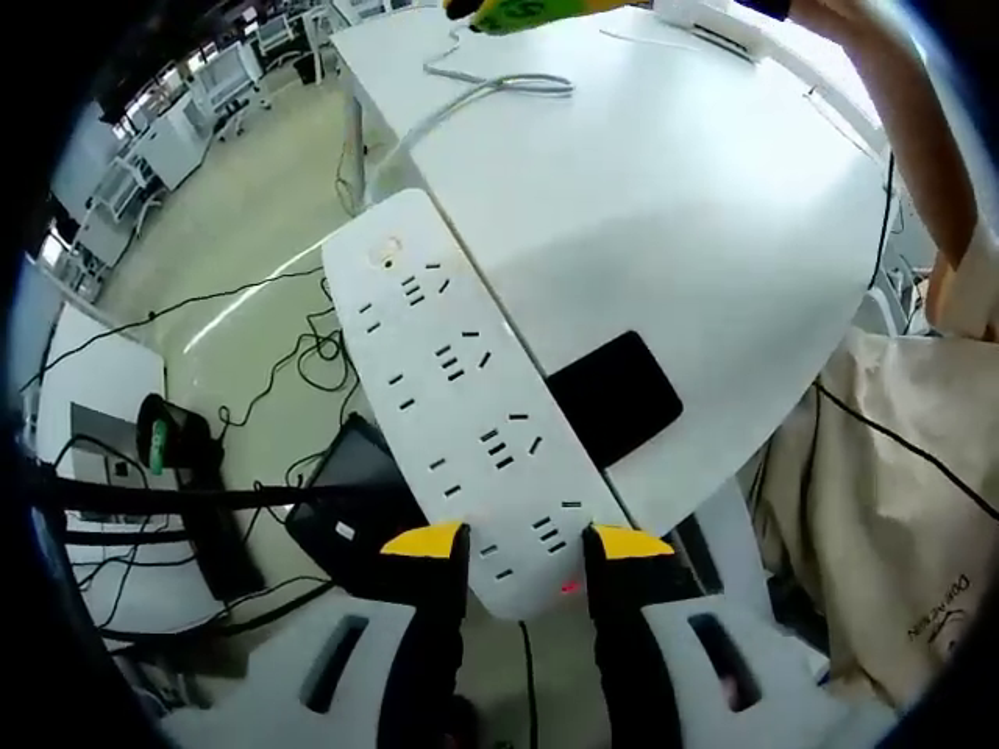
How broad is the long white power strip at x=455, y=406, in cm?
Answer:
about 7.2cm
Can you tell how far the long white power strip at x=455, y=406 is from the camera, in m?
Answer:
about 0.135m
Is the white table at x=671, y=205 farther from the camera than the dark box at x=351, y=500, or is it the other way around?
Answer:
the dark box
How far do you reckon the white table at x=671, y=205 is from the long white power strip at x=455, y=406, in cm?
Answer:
about 19.4cm
